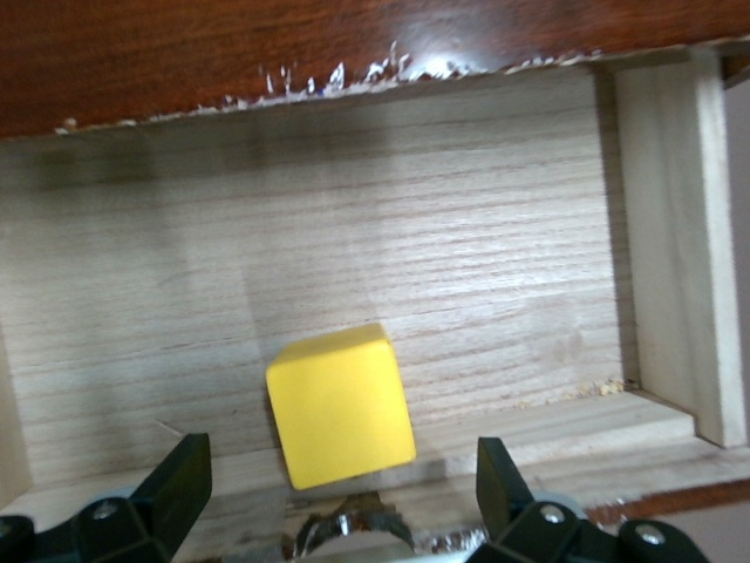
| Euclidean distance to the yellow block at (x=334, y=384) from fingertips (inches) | 0.9 |
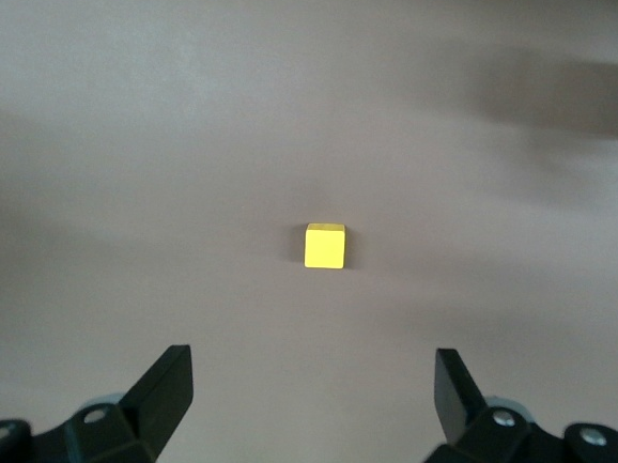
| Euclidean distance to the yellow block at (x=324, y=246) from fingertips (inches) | 14.0 |
